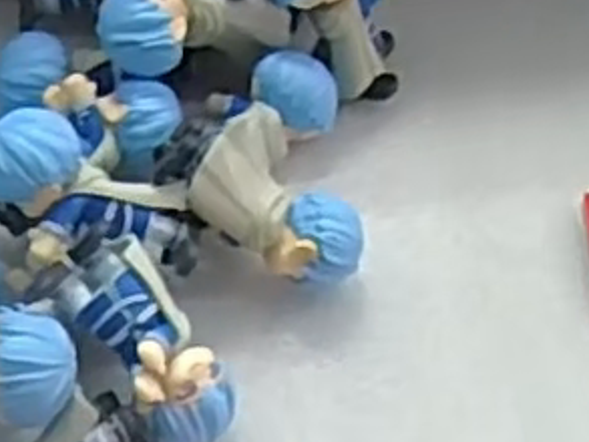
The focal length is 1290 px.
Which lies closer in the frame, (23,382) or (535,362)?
(23,382)

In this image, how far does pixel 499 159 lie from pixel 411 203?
1.31 inches

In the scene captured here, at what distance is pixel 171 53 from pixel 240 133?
0.04 m

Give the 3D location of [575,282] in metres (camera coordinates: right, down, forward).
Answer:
(0.082, 0.018, 0.381)

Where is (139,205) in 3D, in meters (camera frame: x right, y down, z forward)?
(-0.042, -0.004, 0.350)

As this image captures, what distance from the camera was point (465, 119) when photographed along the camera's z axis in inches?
16.40

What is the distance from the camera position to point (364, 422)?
354 millimetres

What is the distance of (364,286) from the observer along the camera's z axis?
0.38 m

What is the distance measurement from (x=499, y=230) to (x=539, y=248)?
0.01 metres

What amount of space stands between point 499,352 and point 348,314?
44mm

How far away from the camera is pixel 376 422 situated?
35.4 centimetres

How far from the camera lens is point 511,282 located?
38.1cm

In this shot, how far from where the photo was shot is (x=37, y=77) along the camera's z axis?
0.39 metres

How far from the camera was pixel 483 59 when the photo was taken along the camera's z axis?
43.1 centimetres

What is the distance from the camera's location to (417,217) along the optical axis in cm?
39.5

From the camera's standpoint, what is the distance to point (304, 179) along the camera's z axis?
40.2cm

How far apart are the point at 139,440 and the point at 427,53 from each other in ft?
0.58

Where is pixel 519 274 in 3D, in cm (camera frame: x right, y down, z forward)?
(6.6, 1.6, 38.2)
